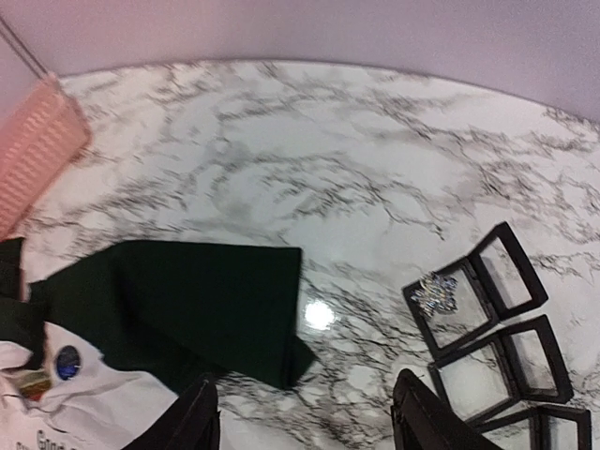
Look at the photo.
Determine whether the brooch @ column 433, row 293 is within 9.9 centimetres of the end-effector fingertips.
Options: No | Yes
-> No
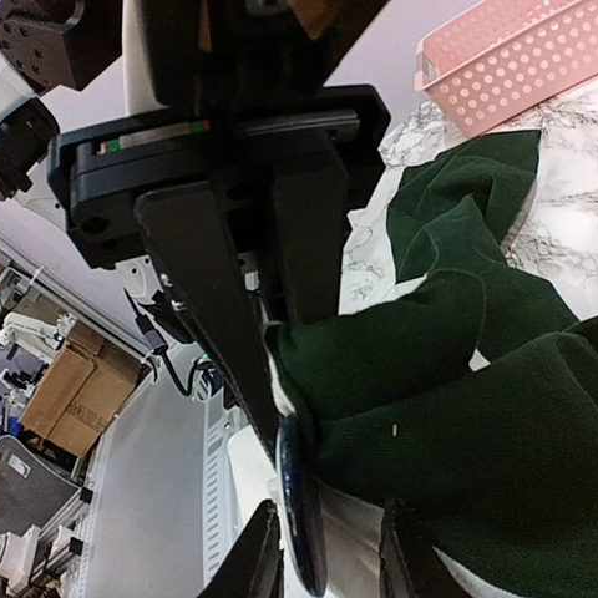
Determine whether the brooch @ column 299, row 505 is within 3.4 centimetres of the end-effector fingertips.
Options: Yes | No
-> Yes
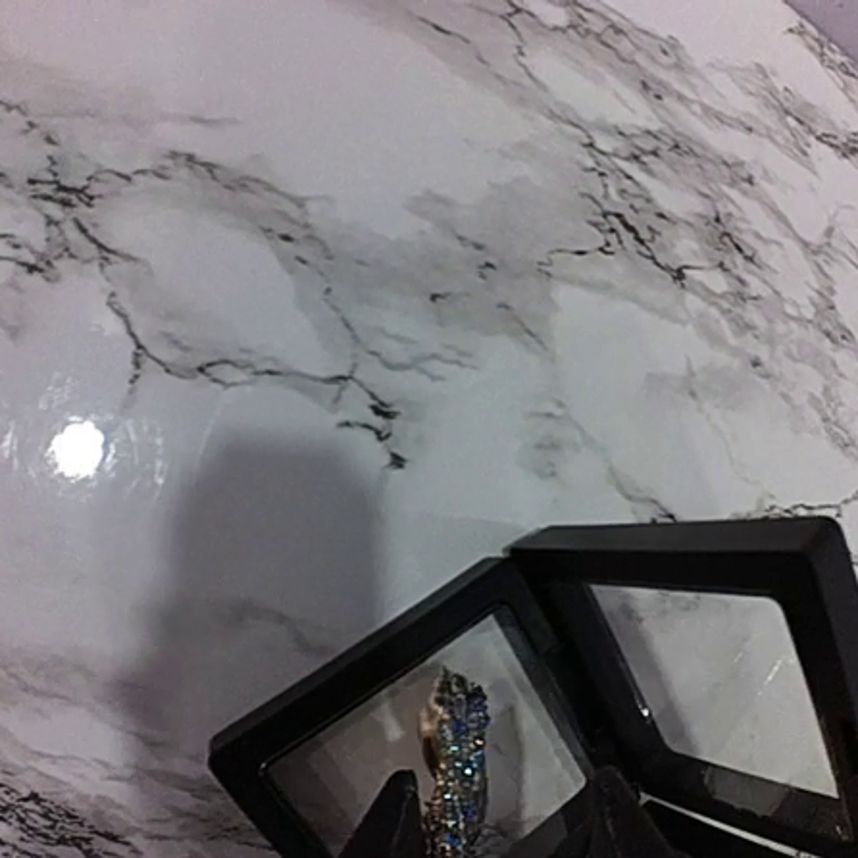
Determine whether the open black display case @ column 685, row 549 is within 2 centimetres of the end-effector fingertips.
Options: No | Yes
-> No
